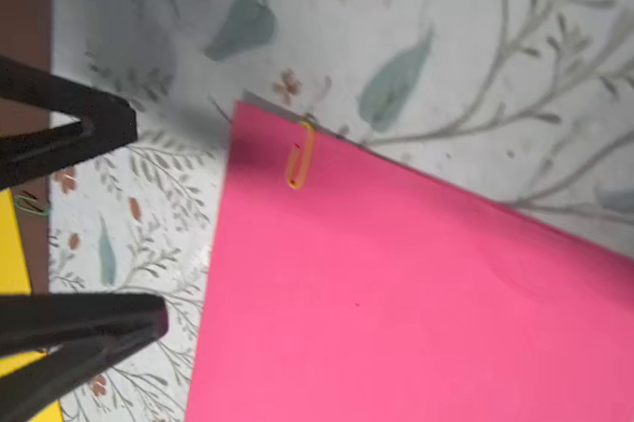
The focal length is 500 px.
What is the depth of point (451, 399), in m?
0.159
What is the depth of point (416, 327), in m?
0.160
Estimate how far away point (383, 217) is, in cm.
15.9
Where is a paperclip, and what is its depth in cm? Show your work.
Position in the image: (298, 166)
Opposite edges: (293, 189), (309, 122)
Apparent size = sqrt((309 - 293)**2 + (189 - 122)**2) = 69 px
Real size ~ 2.2 cm
Depth = focal length * real size / apparent size = 500 * 2.2 / 69 = 15.9 cm
